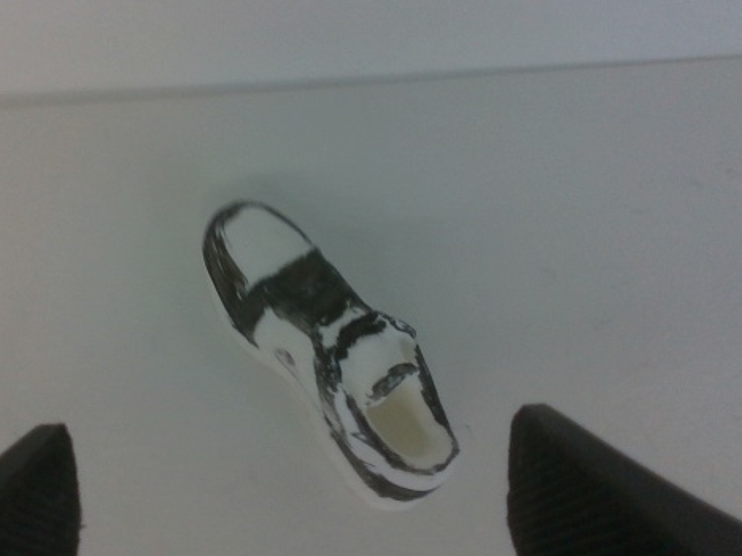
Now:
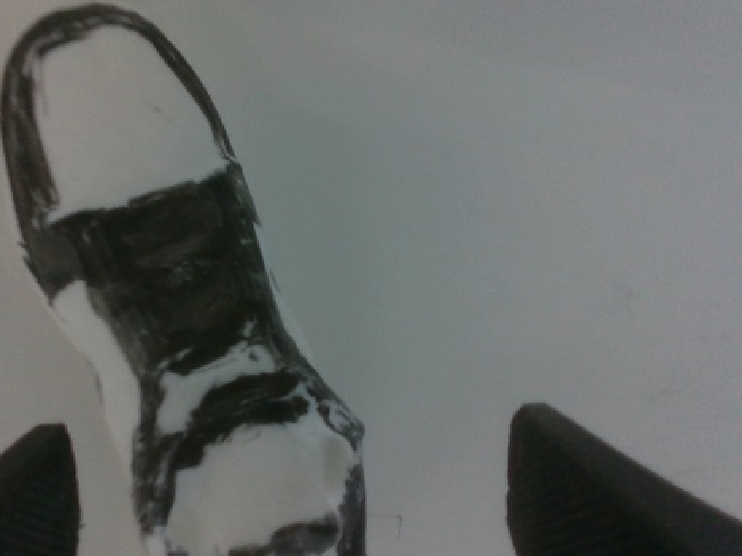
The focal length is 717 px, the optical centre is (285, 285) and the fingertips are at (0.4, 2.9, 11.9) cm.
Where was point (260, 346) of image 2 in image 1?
[356, 306]
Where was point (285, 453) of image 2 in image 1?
[382, 344]
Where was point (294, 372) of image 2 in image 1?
[374, 314]
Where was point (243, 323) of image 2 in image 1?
[345, 301]
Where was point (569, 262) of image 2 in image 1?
[512, 266]
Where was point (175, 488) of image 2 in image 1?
[340, 367]
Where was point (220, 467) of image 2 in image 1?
[356, 355]
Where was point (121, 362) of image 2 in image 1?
[298, 332]
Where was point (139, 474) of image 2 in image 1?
[321, 368]
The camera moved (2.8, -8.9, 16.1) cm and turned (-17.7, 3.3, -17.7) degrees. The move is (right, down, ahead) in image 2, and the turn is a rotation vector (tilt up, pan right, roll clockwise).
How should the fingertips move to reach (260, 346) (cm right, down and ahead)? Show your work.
Same point in image 1: (356, 306)
Lens distortion: small
With the camera's turn undone = (356, 306) rotated by (17.7, -3.3, 17.7) degrees = (341, 98)
Disparity in y = 98 - 346 = -248 px
Pixels from centre = 98 - 285 = -187 px
Depth = (focal length * move down - pixels from centre * move ahead) / disparity = (717 * (-8.9) - (-187) * 16.1) / (-248) = (-6381.3 - (-3010.7)) / (-248) = -3370.6 / (-248) = 13.6 cm
Right of the camera = (x - centre x) * depth / focal length = (260 - 285) * 13.6 / 717 = -0.5 cm
Down from the camera = (y - centre y) * depth / focal length = (346 - 285) * 13.6 / 717 = 1.2 cm
Offset = (right, down, depth) - fingertips = (-0.5, 1.2, 13.6) - (0.4, 2.9, 11.9) = (-0.9, -1.7, 1.7) cm
Is that point where the fingertips would close? no
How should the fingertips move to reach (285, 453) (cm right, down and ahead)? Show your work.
Same point in image 1: (382, 344)
Lens distortion: small
With the camera's turn undone = (382, 344) rotated by (17.7, -3.3, 17.7) degrees = (354, 144)
Disparity in y = 144 - 453 = -309 px
Pixels from centre = 144 - 285 = -141 px
Depth = (focal length * move down - pixels from centre * move ahead) / disparity = (717 * (-8.9) - (-141) * 16.1) / (-309) = (-6381.3 - (-2270.1)) / (-309) = -4111.2 / (-309) = 13.3 cm
Right of the camera = (x - centre x) * depth / focal length = (285 - 285) * 13.3 / 717 = 0.0 cm
Down from the camera = (y - centre y) * depth / focal length = (453 - 285) * 13.3 / 717 = 3.1 cm
Offset = (right, down, depth) - fingertips = (0.0, 3.1, 13.3) - (0.4, 2.9, 11.9) = (-0.4, 0.2, 1.4) cm
Is that point where the fingertips would close? maybe
